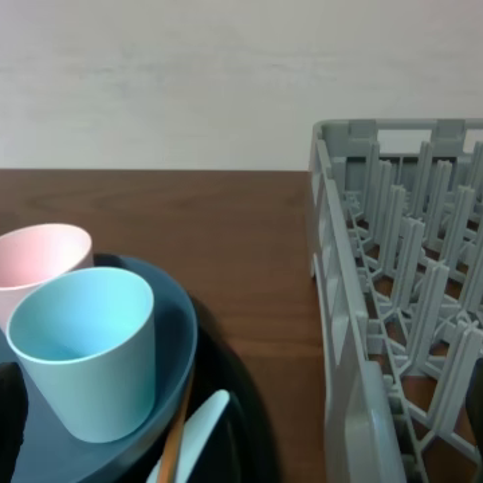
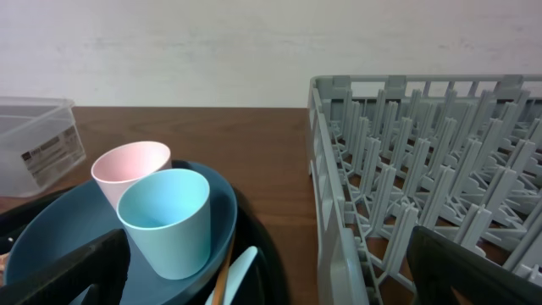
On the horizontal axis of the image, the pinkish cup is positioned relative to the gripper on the left.
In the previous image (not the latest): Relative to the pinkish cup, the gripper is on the right.
